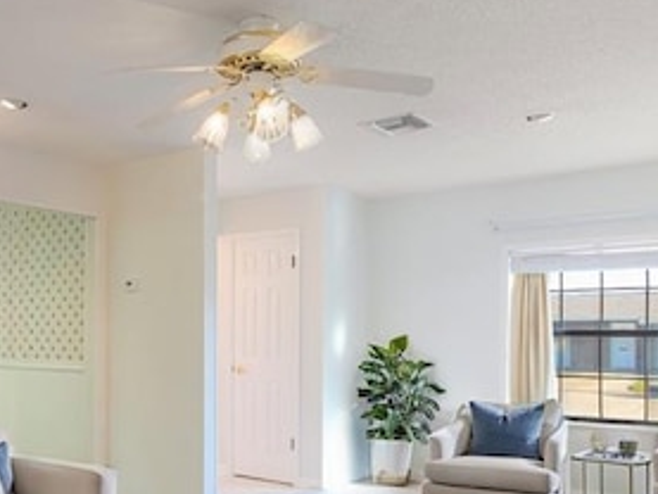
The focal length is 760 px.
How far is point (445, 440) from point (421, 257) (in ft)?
6.16

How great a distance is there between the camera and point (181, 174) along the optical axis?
496cm

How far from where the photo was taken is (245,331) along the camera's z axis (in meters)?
6.84

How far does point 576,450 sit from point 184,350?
10.7 ft

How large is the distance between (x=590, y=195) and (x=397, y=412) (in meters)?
2.19

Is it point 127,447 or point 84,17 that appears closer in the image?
point 84,17

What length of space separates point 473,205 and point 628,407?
195cm

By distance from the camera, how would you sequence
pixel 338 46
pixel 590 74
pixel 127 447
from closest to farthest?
pixel 338 46, pixel 590 74, pixel 127 447

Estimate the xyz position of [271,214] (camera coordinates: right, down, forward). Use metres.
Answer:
(-0.52, -0.27, 6.72)

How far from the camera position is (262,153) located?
9.68 ft

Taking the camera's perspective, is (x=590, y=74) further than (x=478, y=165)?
No

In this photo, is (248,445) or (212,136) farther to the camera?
(248,445)

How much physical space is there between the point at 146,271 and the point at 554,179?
3.27 m

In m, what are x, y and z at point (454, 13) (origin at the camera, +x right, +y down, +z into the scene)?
(0.43, -0.85, 3.10)

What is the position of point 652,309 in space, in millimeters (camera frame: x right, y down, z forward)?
(2336, 508, 6314)

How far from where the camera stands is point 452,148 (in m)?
5.30

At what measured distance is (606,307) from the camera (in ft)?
21.2

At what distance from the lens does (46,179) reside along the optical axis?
15.4 ft

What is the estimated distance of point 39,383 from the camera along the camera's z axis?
5.53 metres

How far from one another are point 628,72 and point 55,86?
262 cm

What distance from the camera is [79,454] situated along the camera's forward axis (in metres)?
5.19

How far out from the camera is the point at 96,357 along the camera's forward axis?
512cm

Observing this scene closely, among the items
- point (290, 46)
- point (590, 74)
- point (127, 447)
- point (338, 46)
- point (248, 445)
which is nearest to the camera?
point (290, 46)
